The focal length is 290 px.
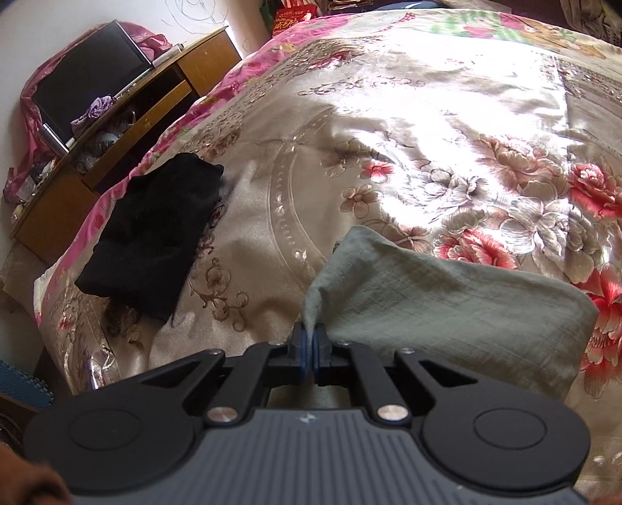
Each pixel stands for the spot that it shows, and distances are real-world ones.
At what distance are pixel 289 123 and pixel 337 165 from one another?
0.140 metres

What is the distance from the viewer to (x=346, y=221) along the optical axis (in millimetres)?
271

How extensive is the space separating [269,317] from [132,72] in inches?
62.61

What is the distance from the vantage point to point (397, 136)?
32.3 cm

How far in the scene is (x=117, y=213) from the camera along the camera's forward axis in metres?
0.394

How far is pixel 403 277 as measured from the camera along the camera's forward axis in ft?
0.562

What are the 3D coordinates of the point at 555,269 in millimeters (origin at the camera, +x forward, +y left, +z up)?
(176, -210, -7)

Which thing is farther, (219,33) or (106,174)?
(219,33)

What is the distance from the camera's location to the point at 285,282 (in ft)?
0.870

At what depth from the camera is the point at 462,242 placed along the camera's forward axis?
22.1 centimetres

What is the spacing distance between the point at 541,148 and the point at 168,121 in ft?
4.302

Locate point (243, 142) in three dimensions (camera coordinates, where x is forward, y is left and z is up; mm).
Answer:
(441, 102, 193)

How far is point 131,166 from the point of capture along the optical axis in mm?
1017

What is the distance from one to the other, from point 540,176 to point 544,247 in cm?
9.9

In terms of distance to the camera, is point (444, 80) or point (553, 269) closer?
point (553, 269)

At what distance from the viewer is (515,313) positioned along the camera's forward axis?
142 mm

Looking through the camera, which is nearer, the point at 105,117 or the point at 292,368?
the point at 292,368
